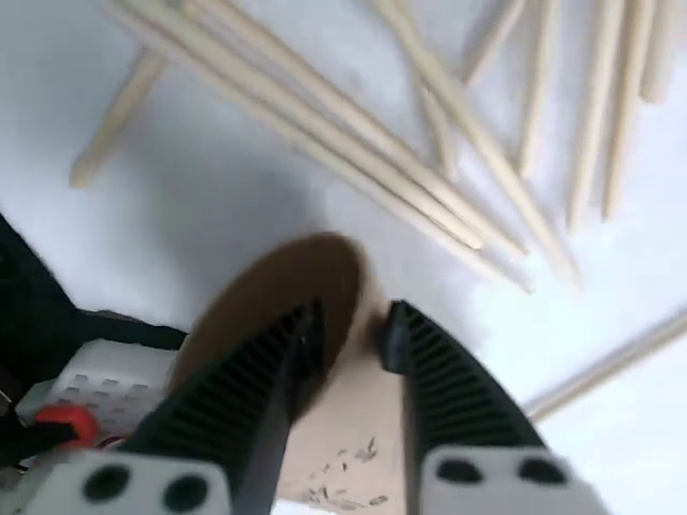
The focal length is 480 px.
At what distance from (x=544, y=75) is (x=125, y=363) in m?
0.170

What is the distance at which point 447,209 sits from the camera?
0.498ft

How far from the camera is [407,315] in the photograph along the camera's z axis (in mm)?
123

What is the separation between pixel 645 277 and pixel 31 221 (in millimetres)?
208

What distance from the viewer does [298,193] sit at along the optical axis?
0.154 meters

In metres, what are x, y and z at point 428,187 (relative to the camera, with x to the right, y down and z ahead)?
(0.023, -0.022, 0.149)

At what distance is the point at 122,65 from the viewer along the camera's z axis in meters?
0.137

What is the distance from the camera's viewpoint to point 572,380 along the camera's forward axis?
18.9cm

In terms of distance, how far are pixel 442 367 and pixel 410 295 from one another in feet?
0.224

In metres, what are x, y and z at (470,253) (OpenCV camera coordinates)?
(0.038, -0.001, 0.159)

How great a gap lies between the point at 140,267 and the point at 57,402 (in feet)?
0.215

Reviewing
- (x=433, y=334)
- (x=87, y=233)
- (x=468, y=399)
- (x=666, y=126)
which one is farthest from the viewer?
(x=87, y=233)

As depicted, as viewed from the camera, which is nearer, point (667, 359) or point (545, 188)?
point (545, 188)

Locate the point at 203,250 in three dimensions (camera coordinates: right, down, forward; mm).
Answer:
(-52, -3, 167)

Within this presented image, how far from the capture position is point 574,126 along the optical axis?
0.454ft

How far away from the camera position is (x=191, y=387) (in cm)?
9.8

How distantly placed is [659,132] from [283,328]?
0.119 meters

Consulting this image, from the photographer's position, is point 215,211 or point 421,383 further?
point 215,211

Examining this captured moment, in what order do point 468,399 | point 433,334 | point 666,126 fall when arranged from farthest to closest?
1. point 666,126
2. point 433,334
3. point 468,399

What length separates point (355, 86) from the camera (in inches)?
5.35

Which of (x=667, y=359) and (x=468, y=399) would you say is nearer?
(x=468, y=399)

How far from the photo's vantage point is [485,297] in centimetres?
17.1

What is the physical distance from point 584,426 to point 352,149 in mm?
151
